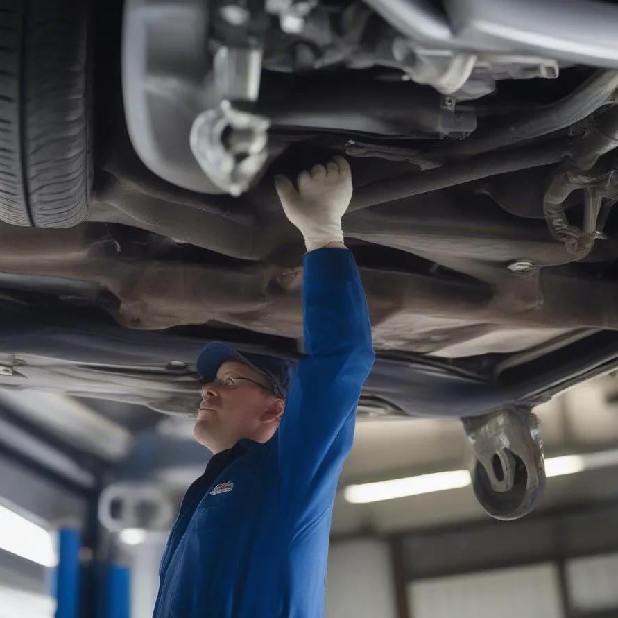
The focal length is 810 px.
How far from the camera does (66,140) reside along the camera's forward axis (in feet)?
3.32

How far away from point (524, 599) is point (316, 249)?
4.27 meters

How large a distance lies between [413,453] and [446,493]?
49cm

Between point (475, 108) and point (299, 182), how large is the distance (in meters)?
0.27

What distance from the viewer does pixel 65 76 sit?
96 cm

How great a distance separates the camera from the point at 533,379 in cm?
184

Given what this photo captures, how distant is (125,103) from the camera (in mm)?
939

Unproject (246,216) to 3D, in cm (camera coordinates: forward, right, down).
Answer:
(132, -10, -15)

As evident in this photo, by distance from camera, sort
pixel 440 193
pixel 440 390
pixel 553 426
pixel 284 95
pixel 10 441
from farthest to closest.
pixel 553 426, pixel 10 441, pixel 440 390, pixel 440 193, pixel 284 95

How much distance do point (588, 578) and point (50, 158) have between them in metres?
4.61

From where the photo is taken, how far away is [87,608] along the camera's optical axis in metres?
3.36

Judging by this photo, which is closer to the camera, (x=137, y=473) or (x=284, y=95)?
(x=284, y=95)

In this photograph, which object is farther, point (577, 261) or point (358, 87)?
point (577, 261)

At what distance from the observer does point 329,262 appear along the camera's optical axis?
3.96 feet

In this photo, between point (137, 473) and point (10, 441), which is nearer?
point (10, 441)

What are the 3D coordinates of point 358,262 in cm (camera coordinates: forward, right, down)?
(161, 10, -9)

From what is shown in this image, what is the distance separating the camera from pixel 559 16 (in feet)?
2.77

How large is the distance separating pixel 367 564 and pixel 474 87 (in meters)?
4.54

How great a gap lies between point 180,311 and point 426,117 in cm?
65

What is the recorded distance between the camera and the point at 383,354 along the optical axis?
1.81 meters

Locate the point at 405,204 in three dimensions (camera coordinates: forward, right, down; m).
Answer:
(1.36, 0.16, -0.18)

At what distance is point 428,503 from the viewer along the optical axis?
4990mm

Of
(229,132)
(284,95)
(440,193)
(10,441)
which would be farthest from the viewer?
(10,441)
